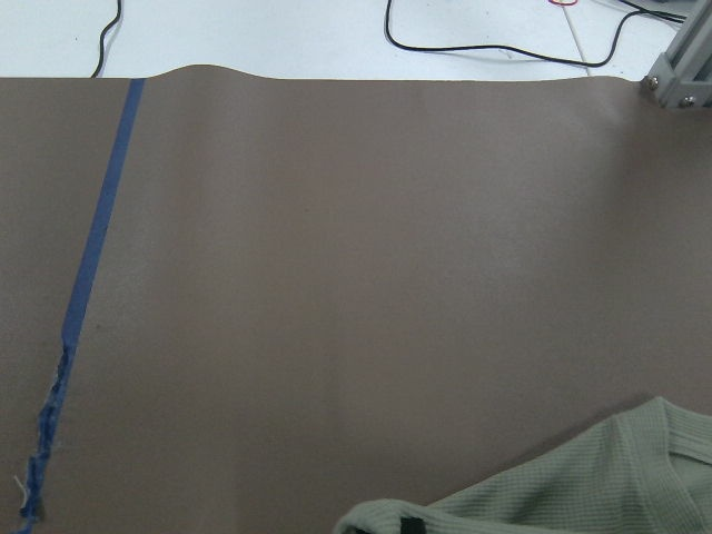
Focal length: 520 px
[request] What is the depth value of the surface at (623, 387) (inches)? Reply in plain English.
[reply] The camera sees the surface at (623, 387) at a depth of 10.3 inches.
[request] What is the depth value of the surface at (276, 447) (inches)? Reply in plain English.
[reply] The camera sees the surface at (276, 447) at a depth of 9.5 inches.
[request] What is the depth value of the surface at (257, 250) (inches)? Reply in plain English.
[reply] The camera sees the surface at (257, 250) at a depth of 11.7 inches.
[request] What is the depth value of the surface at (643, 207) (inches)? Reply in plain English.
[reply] The camera sees the surface at (643, 207) at a depth of 12.7 inches.
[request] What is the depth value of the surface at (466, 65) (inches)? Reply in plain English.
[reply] The camera sees the surface at (466, 65) at a depth of 21.6 inches.
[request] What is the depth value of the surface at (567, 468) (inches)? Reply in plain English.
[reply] The camera sees the surface at (567, 468) at a depth of 9.4 inches.
